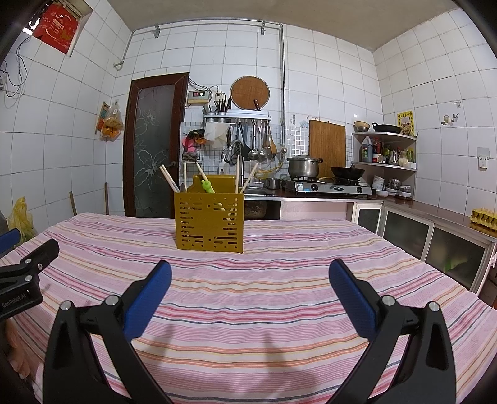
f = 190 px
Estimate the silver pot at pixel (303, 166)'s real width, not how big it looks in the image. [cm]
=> about 23.3 centimetres
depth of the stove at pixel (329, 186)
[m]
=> about 1.319 metres
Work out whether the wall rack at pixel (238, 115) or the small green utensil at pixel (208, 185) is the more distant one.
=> the wall rack
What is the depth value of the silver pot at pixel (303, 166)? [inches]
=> about 54.1 inches
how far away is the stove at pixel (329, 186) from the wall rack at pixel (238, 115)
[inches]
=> about 39.0 inches
